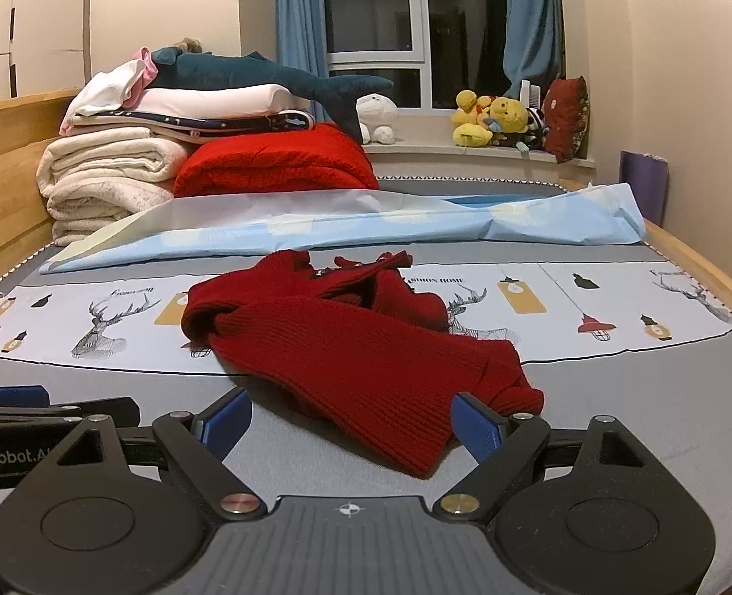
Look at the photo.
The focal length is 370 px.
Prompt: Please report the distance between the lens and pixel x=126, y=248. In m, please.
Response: 0.85m from the camera.

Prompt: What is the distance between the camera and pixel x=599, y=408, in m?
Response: Pixel x=599, y=408 sits about 0.37m away.

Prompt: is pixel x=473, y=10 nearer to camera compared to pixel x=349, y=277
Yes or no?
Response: no

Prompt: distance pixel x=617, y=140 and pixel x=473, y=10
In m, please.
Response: 1.26m or so.

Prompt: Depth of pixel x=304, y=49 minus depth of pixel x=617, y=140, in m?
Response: It's 0.44m deeper.

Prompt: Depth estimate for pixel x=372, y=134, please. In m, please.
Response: 1.42m, roughly.

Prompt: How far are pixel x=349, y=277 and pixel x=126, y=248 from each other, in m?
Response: 0.70m

